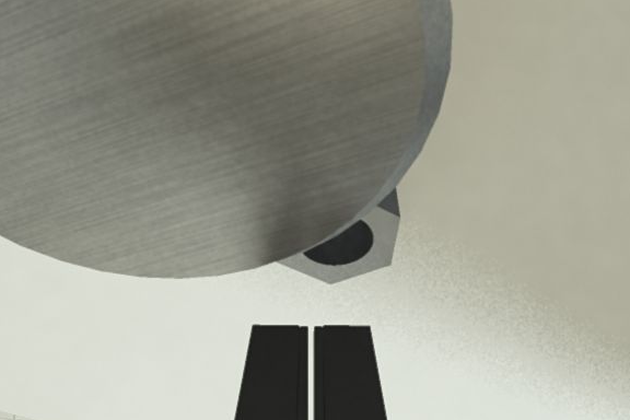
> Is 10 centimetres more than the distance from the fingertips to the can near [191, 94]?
Yes.
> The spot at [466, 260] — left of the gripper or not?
No.
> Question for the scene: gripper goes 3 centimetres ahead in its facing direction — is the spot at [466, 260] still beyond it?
Yes.
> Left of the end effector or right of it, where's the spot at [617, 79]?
right
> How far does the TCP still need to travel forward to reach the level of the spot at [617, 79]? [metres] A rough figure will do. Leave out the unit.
0.04
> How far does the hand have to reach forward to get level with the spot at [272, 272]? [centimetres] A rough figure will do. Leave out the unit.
4
